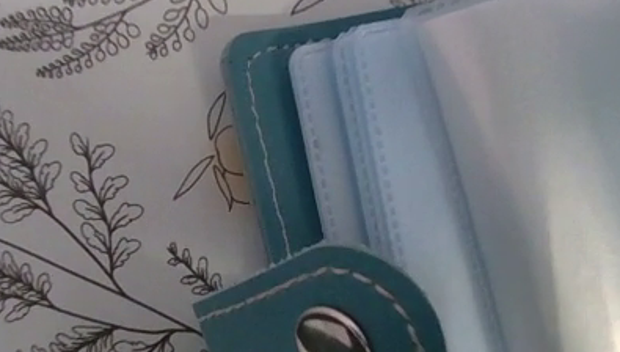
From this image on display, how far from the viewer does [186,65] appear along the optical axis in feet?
0.368

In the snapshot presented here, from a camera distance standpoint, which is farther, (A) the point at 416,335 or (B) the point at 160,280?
(B) the point at 160,280

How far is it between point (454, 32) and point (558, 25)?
0.055ft

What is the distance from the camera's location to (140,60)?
11.0cm

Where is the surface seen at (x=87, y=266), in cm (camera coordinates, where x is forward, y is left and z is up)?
(10.8, 3.6, -1.5)

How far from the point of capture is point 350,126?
108 millimetres

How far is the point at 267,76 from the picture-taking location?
0.351ft

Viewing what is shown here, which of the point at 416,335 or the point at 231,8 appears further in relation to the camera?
the point at 231,8

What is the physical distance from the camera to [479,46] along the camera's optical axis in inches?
4.23

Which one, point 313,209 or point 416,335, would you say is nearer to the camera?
point 416,335

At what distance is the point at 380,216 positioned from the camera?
0.108 meters

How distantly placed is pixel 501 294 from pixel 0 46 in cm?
8.9

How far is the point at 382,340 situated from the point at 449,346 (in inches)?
1.56

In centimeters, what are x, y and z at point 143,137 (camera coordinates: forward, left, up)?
(11.0, 2.8, 0.6)

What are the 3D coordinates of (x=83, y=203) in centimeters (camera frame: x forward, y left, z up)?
(10.8, 3.7, -0.4)

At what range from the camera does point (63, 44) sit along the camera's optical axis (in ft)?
0.351

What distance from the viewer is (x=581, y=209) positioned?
0.111 m

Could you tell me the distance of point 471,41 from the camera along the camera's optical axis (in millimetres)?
107

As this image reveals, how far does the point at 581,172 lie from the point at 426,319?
2.01 inches
